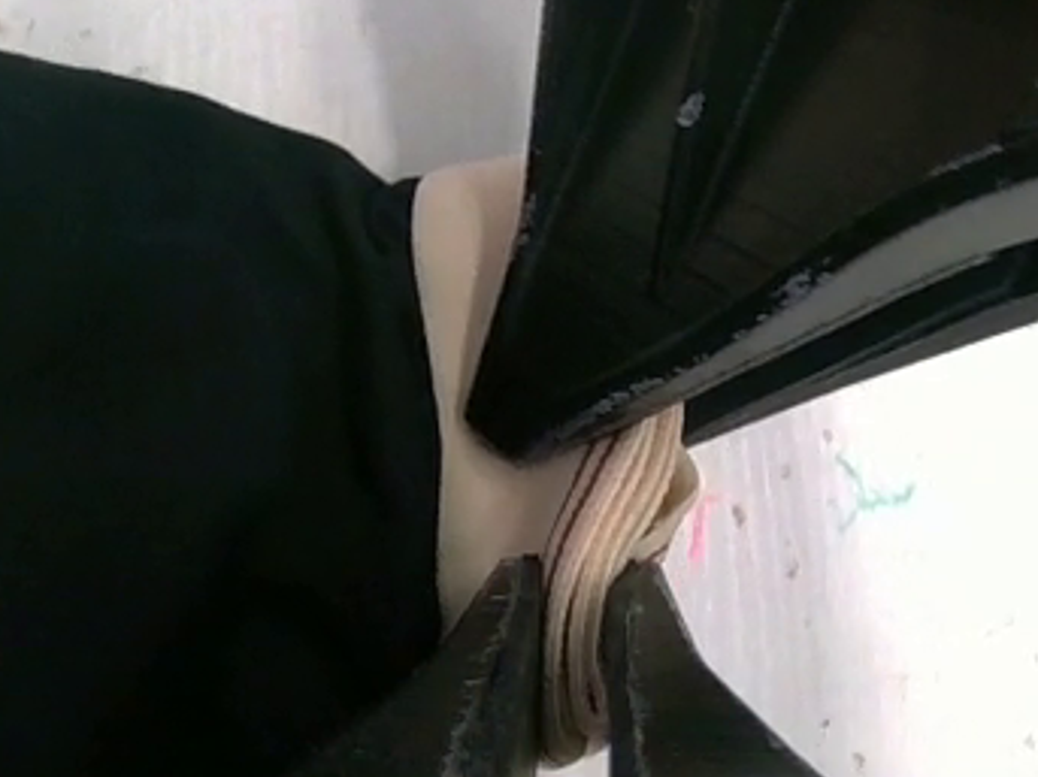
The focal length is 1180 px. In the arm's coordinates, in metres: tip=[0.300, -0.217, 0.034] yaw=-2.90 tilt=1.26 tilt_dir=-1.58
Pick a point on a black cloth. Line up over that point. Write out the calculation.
Black cloth: at (49, 424)
Going straight down, the gripper lands at: (587, 585)
Gap right in the image: about -0.062 m
Gap up in the image: about 0.013 m
Image right, in the arm's axes = (cos(yaw), sin(yaw)) = (cos(-2.90), sin(-2.90)) = (-0.971, -0.239)
Image up, in the arm's axes = (-sin(yaw), cos(yaw)) = (0.239, -0.971)
Move = gap right * image right + gap up * image up = -0.062 * (-0.971, -0.239) + 0.013 * (0.239, -0.971) = (0.063, 0.002) m
Target = tip + move = (0.300, -0.217) + (0.063, 0.002) = (0.363, -0.215) m
Length of the move = sqrt(0.063^2 + 0.002^2) = 0.063 m
Already lined up (within 0.02 m)? 0.063 >= 0.02, so no
